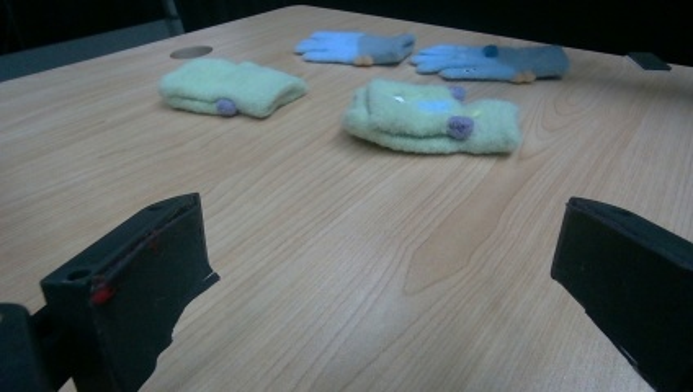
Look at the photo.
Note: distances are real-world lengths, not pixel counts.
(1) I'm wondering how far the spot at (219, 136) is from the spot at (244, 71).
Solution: Estimated: 80 mm.
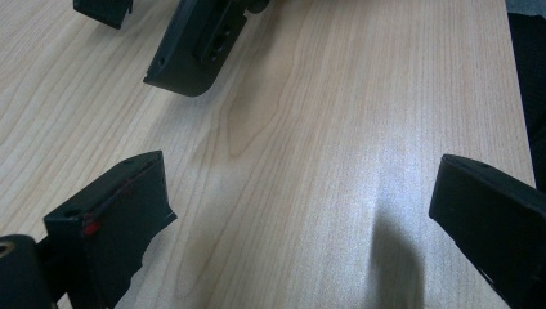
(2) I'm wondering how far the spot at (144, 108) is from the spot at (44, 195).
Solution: Estimated: 57 mm.
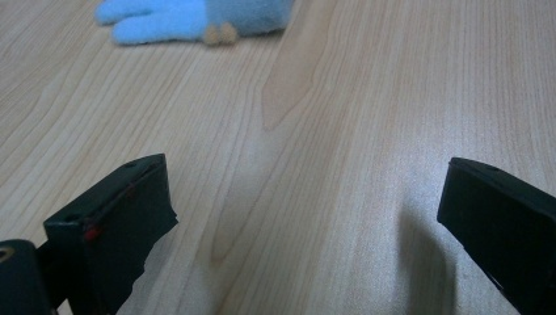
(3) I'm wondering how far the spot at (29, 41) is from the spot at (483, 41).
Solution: Estimated: 265 mm.
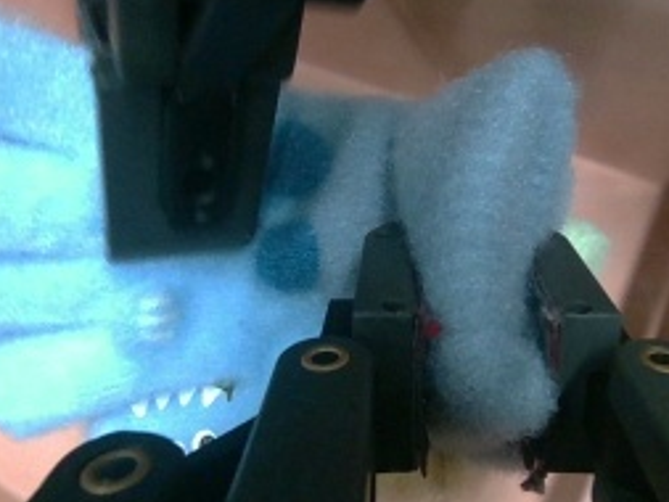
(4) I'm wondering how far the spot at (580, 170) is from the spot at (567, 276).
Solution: Estimated: 99 mm.
